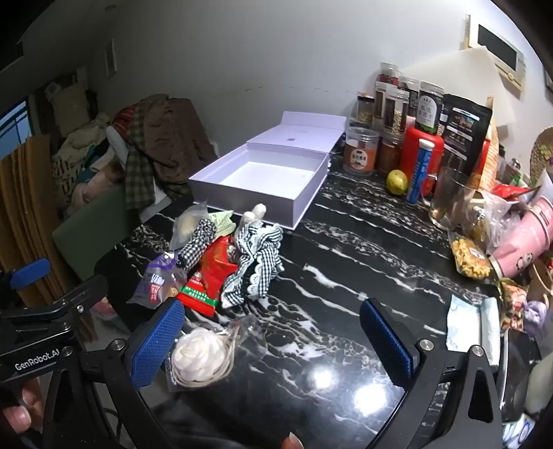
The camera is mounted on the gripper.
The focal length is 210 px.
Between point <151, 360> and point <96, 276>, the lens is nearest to point <151, 360>.
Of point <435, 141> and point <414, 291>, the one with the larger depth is point <435, 141>.
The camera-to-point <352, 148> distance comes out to 0.455m.
